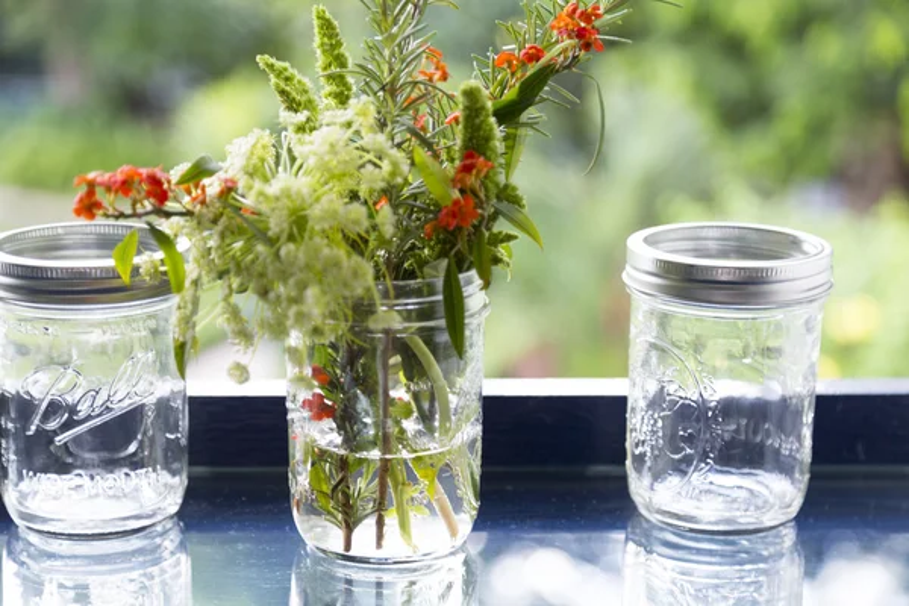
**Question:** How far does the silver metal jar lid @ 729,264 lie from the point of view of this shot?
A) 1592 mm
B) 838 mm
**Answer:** B

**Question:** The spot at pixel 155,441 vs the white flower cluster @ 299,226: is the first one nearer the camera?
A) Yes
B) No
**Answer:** B

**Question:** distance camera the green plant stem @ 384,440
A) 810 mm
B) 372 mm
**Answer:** A

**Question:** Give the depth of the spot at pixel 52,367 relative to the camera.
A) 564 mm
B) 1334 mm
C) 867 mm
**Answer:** C

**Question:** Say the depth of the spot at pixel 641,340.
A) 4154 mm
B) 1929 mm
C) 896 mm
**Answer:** C

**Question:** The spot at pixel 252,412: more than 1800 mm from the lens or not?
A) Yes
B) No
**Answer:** B

